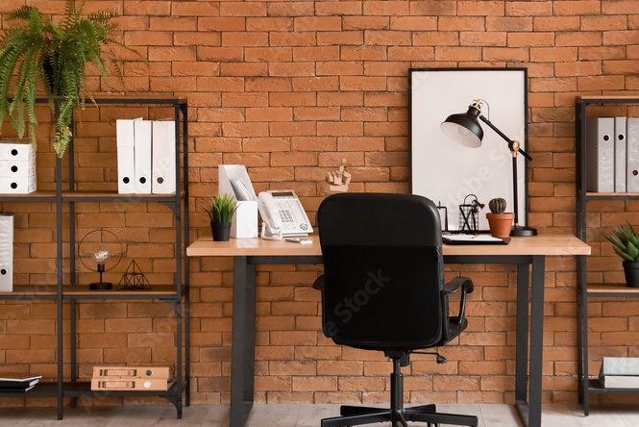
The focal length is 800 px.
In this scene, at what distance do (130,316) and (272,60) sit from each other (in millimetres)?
1569

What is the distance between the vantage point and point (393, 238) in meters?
3.25

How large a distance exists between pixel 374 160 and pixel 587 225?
47.0 inches

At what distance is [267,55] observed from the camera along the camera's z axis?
4.26 meters

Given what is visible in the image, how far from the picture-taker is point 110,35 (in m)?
4.28

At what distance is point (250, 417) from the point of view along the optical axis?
4.11 meters

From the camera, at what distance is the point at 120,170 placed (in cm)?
402

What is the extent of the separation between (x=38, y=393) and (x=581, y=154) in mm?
2979

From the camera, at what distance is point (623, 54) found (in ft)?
13.5

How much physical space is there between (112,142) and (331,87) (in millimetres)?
1199

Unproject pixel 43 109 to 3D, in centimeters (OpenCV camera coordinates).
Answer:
(-144, -55, 431)

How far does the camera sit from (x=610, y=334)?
166 inches

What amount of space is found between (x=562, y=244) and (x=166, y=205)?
6.77 feet

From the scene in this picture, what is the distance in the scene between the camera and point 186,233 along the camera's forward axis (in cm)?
433

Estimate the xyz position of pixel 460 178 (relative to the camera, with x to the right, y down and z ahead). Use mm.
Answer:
(743, -185, 4172)

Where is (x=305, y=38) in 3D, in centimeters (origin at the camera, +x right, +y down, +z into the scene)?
(-8, -92, 423)

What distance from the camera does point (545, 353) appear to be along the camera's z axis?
13.9 ft

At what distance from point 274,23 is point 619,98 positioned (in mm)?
1812
